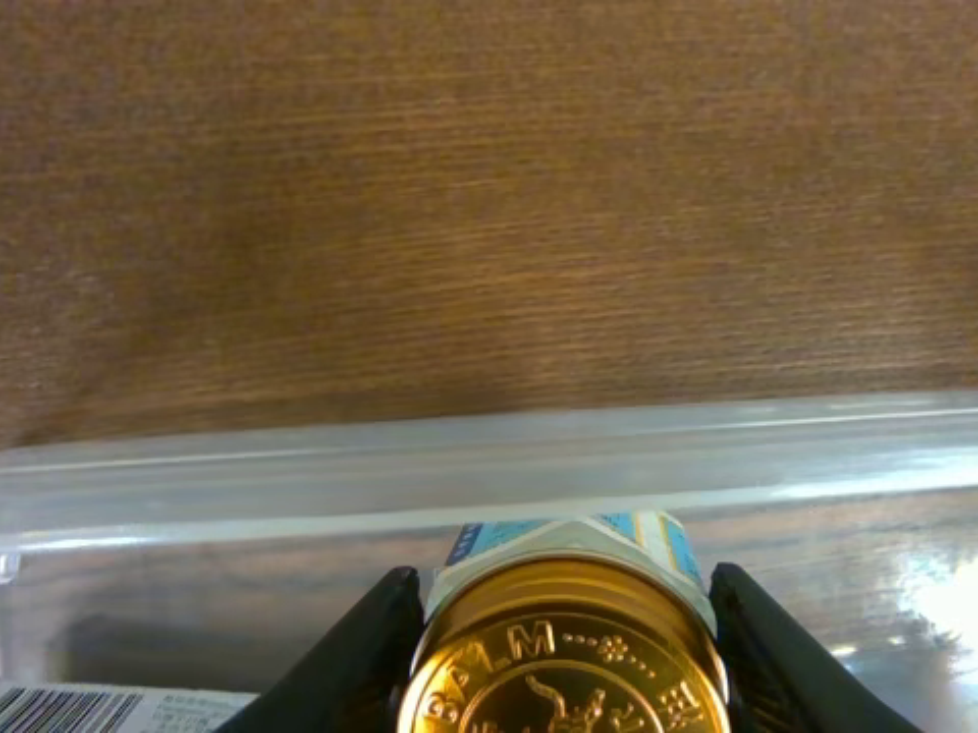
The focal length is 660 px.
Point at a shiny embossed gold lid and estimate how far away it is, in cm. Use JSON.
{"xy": [563, 650], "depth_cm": 7.3}
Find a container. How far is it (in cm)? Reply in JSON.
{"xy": [974, 530], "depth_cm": 17.0}
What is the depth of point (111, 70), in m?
0.143
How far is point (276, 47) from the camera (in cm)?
14.6
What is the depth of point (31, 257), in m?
0.143
